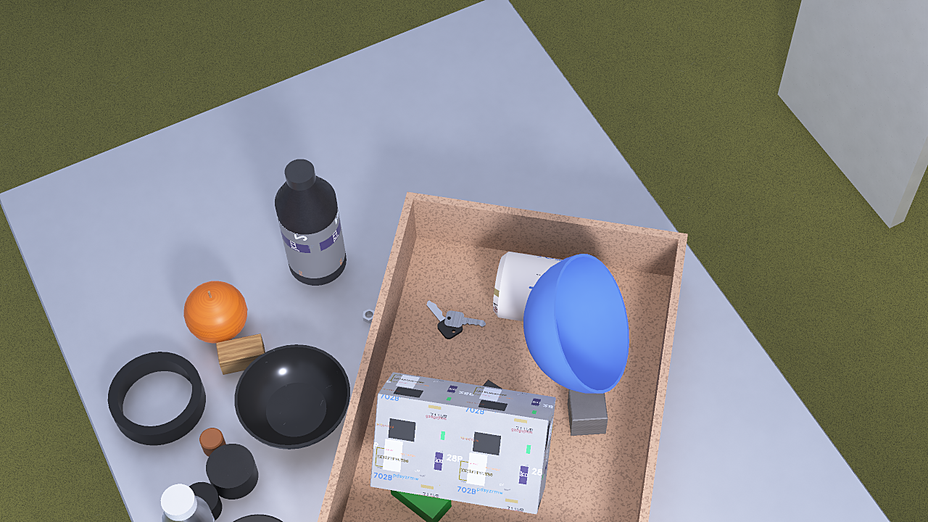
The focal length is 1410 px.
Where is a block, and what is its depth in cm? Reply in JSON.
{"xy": [239, 353], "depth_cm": 145.8}
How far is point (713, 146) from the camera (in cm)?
277.2
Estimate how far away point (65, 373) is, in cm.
252.7
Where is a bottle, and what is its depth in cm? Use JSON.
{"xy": [310, 225], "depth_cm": 143.7}
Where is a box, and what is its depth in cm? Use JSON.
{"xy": [462, 442], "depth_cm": 130.5}
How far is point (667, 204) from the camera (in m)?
2.70
